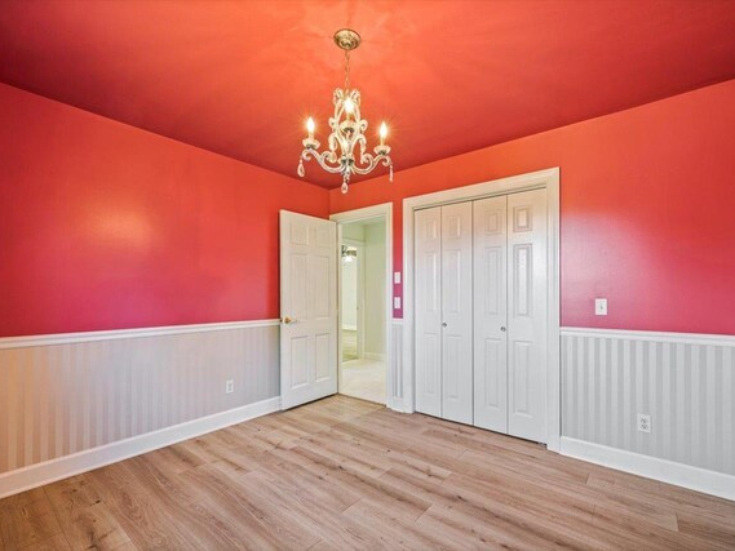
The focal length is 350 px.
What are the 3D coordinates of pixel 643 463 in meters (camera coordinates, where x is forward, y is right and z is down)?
(2.33, 1.90, 1.29)

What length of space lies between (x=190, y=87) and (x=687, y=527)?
12.7ft

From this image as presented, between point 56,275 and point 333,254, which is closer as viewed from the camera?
point 56,275

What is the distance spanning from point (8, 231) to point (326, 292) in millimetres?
2635

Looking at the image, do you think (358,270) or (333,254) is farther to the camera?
(358,270)

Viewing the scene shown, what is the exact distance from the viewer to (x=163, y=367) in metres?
3.03

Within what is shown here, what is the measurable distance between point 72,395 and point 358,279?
4.57m

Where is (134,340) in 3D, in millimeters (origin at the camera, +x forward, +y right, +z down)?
(2865, -1839, 513)

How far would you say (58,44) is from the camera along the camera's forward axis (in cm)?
194

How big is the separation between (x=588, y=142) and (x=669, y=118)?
0.49 metres

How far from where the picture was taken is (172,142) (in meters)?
3.10

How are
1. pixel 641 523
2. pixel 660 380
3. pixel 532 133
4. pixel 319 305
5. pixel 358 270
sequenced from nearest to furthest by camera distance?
pixel 641 523 → pixel 660 380 → pixel 532 133 → pixel 319 305 → pixel 358 270

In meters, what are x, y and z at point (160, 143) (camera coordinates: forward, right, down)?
(3.04, -1.74, -1.11)

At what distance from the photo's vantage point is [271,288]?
12.6 feet

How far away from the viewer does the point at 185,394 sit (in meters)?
3.15

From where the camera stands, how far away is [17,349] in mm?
2358

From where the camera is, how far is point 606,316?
8.29ft

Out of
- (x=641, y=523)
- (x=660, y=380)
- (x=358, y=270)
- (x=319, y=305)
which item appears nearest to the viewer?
(x=641, y=523)

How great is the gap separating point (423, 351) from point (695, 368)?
2112 millimetres

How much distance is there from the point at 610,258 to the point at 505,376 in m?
1.27

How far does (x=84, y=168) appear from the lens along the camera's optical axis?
2651mm

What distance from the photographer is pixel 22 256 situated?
239 cm

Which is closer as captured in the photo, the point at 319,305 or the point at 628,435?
the point at 628,435
